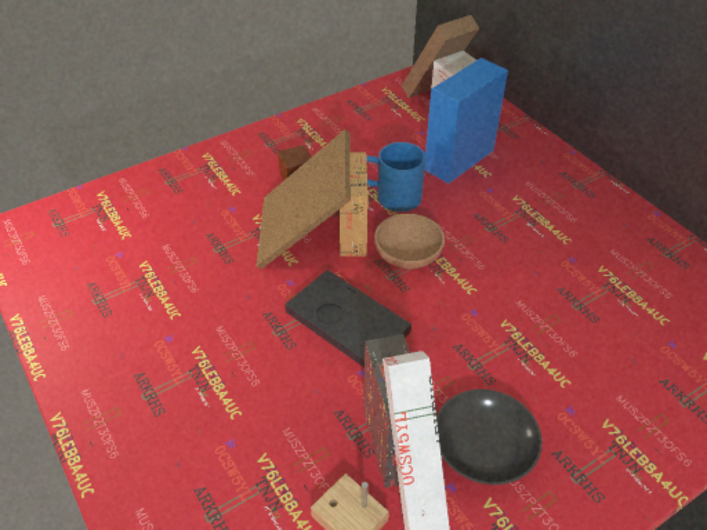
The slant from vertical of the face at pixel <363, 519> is 90 degrees.
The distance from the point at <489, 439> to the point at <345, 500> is 7.5 inches.
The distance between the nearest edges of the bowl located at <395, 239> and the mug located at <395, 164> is 1.6 inches.
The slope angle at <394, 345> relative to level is 0 degrees.
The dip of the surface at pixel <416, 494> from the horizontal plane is 54 degrees.
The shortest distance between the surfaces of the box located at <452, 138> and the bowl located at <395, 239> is 4.9 inches.
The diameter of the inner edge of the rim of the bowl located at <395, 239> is 3.7 inches.
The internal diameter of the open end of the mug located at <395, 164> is 2.5 inches.
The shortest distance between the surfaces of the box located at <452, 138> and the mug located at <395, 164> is 1.7 inches.
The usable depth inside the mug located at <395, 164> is 3.1 inches.
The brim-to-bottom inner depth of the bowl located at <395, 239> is 1.2 inches.
